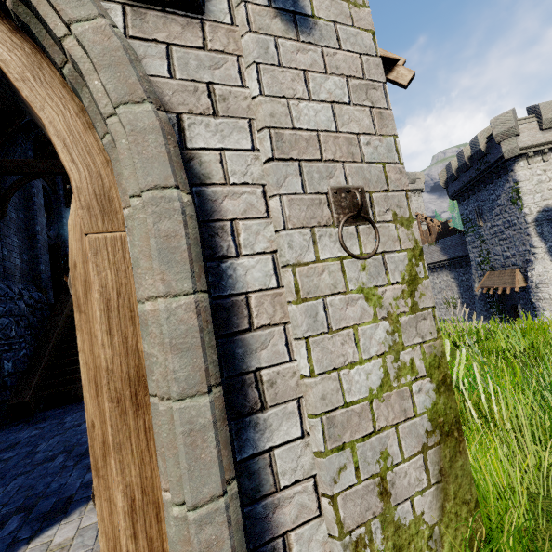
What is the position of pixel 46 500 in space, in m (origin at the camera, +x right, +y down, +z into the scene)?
(-2.55, 2.49, 3.42)

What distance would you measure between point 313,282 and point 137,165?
3.09ft

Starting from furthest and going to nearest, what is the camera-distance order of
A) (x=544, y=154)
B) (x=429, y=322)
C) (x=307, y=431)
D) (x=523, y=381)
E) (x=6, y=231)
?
(x=544, y=154), (x=6, y=231), (x=523, y=381), (x=429, y=322), (x=307, y=431)

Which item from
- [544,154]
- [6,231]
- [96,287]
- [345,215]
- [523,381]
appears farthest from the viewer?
[544,154]

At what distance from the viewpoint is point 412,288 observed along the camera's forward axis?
5.80 ft

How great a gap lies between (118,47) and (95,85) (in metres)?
0.17

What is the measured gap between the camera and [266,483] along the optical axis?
1.37 metres

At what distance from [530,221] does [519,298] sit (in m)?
6.49

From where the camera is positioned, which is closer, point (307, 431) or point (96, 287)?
point (96, 287)

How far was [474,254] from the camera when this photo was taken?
95.8ft

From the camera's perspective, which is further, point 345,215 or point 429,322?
point 429,322

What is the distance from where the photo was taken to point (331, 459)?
145 centimetres

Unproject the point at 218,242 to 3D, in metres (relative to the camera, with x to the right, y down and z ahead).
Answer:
(-0.27, -0.16, 1.44)

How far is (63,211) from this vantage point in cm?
1515

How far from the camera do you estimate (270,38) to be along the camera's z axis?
64.9 inches

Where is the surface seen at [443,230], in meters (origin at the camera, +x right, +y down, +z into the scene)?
(21.25, -5.84, 36.98)

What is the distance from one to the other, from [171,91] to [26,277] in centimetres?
1227

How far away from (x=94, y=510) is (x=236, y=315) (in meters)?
3.14

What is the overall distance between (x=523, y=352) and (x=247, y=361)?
589cm

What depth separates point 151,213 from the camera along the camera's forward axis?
1.09 meters

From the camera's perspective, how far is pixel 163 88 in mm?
1445

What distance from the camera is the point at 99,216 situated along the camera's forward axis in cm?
133
